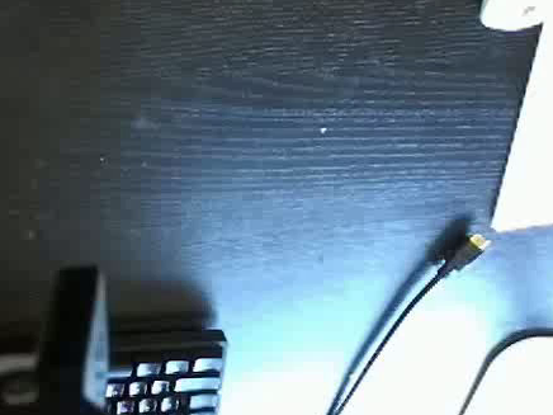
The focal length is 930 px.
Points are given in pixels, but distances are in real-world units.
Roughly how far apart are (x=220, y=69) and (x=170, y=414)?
1.014ft

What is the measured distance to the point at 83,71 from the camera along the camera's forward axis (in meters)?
0.613

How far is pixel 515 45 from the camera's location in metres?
0.712

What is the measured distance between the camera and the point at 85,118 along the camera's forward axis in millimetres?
634

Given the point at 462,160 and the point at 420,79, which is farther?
the point at 462,160

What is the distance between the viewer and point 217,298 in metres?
0.767

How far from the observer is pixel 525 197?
80.5 centimetres

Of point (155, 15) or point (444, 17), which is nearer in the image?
point (155, 15)

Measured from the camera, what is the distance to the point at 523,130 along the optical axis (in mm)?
762

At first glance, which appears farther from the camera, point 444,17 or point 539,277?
point 539,277

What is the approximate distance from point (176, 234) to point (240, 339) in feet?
0.444

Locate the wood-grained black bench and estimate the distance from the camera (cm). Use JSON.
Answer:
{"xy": [130, 6], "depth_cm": 59.9}

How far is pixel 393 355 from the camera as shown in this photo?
877 millimetres

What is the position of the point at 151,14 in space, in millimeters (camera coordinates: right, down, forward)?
(-82, -127, 606)

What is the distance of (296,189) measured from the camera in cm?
72.7

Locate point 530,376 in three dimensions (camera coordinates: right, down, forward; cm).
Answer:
(24.9, 16.7, 94.8)

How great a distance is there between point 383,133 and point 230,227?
13.8 centimetres

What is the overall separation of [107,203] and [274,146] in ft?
0.432
